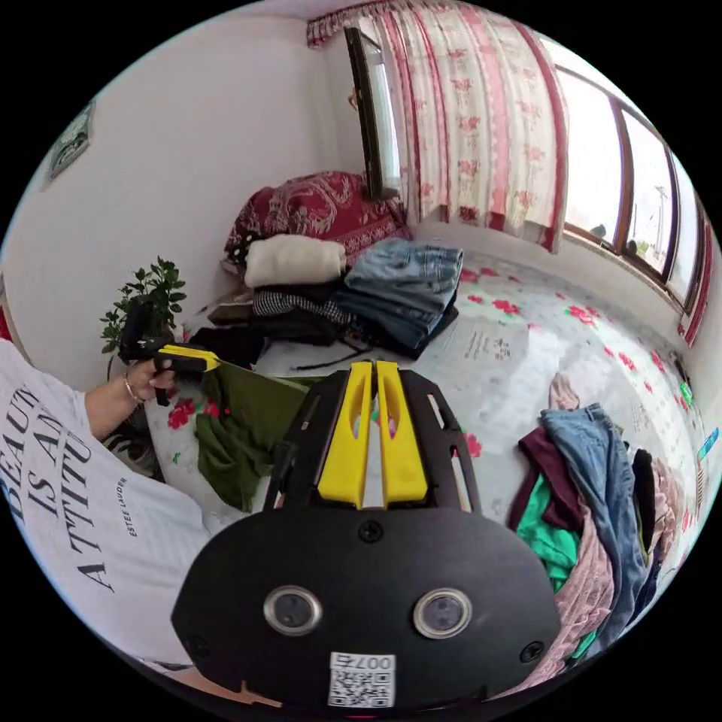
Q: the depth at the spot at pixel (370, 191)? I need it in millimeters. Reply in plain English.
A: The spot at pixel (370, 191) is at a depth of 1192 millimetres.
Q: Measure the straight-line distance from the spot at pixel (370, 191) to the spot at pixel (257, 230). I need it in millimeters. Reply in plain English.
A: The real-world distance between the spot at pixel (370, 191) and the spot at pixel (257, 230) is approximately 823 millimetres.
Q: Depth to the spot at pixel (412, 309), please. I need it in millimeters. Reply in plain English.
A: Along the camera's viewing axis, the spot at pixel (412, 309) is 628 millimetres out.
